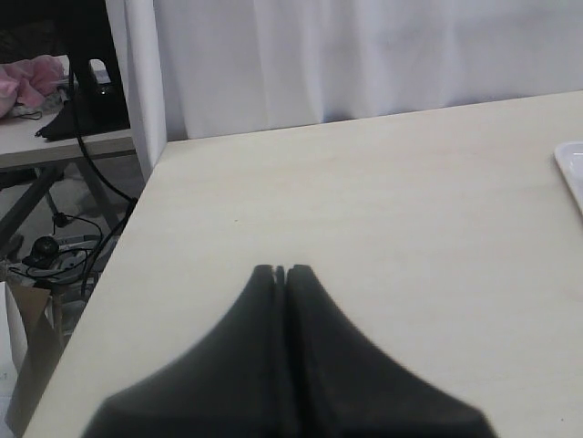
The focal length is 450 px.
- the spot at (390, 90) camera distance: 0.657 meters
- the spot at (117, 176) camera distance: 0.824 meters
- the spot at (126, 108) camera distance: 0.749 meters
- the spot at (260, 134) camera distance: 0.680 meters
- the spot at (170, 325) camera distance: 0.380 meters
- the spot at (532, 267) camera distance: 0.369 meters
